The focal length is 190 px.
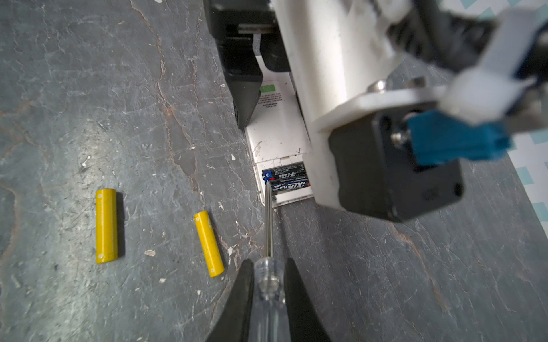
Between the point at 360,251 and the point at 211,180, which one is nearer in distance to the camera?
the point at 211,180

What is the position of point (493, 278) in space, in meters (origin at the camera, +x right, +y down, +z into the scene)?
(0.274, 0.132, 0.235)

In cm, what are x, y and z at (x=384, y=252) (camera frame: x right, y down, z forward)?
(11.7, 8.5, 19.5)

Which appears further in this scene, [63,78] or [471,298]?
[471,298]

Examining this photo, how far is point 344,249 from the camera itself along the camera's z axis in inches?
7.13

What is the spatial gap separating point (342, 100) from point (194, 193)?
12.9 cm

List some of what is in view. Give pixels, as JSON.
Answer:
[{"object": "screwdriver", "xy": [268, 225]}]

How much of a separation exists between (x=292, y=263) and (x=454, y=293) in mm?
250

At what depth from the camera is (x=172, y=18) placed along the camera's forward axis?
0.195 m

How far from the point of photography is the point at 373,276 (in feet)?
0.601

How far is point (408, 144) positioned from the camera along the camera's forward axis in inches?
2.20

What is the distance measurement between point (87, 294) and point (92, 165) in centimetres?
7.8

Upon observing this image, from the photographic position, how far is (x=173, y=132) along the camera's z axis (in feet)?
0.530

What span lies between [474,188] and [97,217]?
43.3 cm

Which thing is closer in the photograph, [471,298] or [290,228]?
[290,228]

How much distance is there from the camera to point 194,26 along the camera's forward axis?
201 mm

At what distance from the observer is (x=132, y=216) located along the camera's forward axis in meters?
0.135

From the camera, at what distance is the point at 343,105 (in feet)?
0.194
